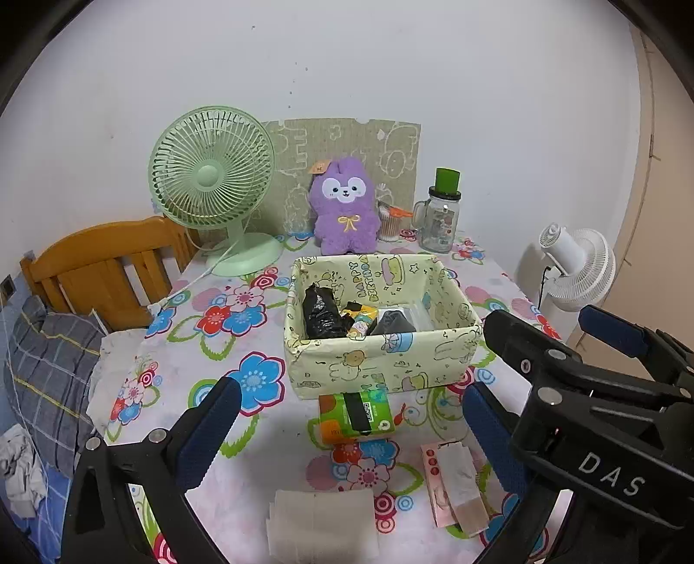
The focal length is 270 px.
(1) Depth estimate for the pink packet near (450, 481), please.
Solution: approximately 18.8 cm
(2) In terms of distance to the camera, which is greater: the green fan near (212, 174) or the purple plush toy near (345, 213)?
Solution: the purple plush toy
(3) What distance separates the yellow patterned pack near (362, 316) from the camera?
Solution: approximately 34.5 cm
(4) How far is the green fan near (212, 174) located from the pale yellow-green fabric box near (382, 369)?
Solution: approximately 35.8 cm
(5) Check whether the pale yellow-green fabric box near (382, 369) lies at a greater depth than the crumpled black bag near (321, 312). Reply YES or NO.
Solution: NO
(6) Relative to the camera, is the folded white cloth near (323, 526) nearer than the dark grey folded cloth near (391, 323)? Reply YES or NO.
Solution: YES
